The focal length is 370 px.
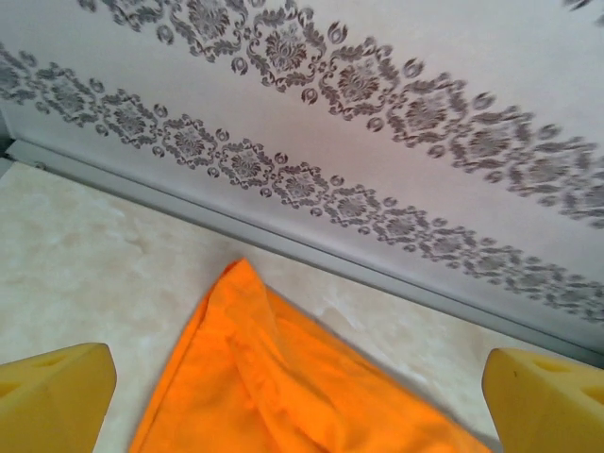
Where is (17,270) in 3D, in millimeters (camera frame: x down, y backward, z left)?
(36, -326, 247)

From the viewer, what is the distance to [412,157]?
327mm

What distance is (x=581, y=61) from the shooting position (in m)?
0.24

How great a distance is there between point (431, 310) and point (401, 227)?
0.12 metres

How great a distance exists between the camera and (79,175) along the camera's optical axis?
40.0cm

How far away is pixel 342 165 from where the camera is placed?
0.35 m

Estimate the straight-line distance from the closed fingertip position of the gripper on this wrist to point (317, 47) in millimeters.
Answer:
240

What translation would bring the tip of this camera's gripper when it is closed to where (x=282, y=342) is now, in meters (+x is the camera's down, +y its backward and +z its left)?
(0.070, -0.251, 0.013)

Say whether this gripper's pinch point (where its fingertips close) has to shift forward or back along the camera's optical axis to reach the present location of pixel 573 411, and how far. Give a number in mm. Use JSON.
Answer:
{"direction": "back", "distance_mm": 28}

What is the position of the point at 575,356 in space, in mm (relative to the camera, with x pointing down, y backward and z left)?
(172, -499, -380)

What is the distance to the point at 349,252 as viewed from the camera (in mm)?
450

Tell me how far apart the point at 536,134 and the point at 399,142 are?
0.340 feet

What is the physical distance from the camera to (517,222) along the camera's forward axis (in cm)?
36.4

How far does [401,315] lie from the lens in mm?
432

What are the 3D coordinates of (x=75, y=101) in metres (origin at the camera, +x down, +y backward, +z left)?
(-0.122, -0.351, 0.211)

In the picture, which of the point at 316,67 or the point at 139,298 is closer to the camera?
the point at 316,67

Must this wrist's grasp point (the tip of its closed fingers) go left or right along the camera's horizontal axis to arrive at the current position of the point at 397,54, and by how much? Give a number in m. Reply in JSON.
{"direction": "right", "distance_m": 0.071}

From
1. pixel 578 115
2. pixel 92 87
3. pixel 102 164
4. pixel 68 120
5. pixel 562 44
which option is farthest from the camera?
pixel 102 164

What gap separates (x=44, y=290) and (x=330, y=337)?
0.27 meters

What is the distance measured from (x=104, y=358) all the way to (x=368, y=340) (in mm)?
348

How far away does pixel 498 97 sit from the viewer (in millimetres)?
269

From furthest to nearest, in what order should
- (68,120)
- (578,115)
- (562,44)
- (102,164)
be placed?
1. (102,164)
2. (68,120)
3. (578,115)
4. (562,44)

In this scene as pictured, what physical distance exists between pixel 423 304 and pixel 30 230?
0.43 metres

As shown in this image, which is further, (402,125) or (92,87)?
(92,87)

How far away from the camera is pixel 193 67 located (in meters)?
0.30

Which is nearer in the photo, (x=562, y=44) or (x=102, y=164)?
(x=562, y=44)

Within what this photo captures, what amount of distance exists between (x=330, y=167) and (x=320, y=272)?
0.13 metres
